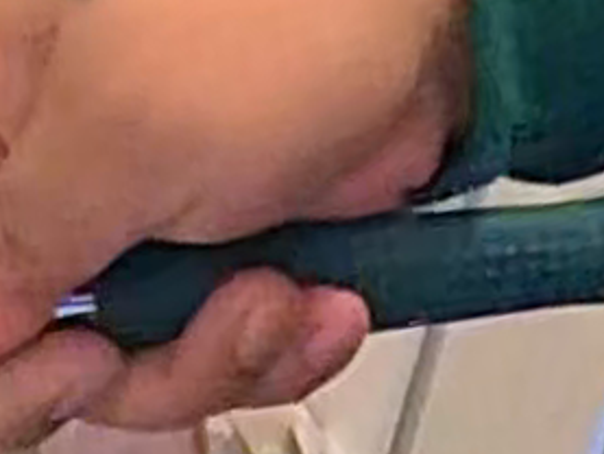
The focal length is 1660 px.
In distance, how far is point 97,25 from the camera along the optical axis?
0.272 meters

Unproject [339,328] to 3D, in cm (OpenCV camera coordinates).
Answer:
(0.7, 1.9, 30.8)

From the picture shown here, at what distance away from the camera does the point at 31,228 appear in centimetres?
27.5

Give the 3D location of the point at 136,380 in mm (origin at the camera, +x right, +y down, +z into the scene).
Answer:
(-30, 28, 299)

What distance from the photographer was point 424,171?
0.317 metres

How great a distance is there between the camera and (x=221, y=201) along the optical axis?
0.279 meters

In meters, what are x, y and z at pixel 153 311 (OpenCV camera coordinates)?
(-0.027, 0.015, 0.304)

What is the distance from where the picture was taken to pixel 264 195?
0.283m

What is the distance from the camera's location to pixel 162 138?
27.0 centimetres

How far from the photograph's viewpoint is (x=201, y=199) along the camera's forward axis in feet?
0.909

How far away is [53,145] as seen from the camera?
0.880 ft

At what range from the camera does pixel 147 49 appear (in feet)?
0.884
